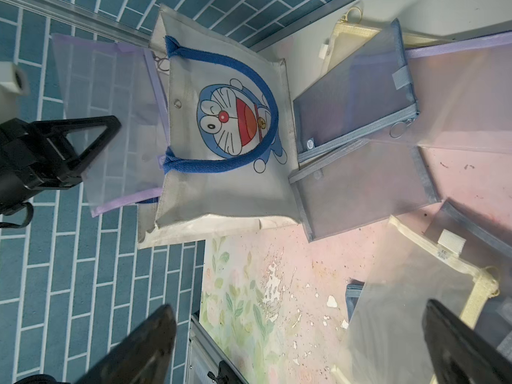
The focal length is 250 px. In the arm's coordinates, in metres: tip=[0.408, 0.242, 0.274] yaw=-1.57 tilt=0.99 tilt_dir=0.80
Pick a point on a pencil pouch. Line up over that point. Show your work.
Pencil pouch: pixel (113, 93)
Where the gripper would land: (470, 249)
Gap right in the picture ≈ -0.290 m
Gap up in the picture ≈ 0.168 m
Picture right, in the arm's axes = (cos(yaw), sin(yaw)) = (cos(-1.57), sin(-1.57)) = (0.001, -1.000)
Picture up, in the arm's axes = (-sin(yaw), cos(yaw)) = (1.000, 0.001)
Move = gap right * picture right + gap up * picture up = -0.290 * (0.001, -1.000) + 0.168 * (1.000, 0.001) = (0.168, 0.290) m
Target = tip + move = (0.408, 0.242) + (0.168, 0.290) = (0.576, 0.532) m
Length of the move = sqrt(0.168^2 + 0.290^2) = 0.335 m
Already lined up (within 0.02 m)? 0.335 >= 0.02, so no
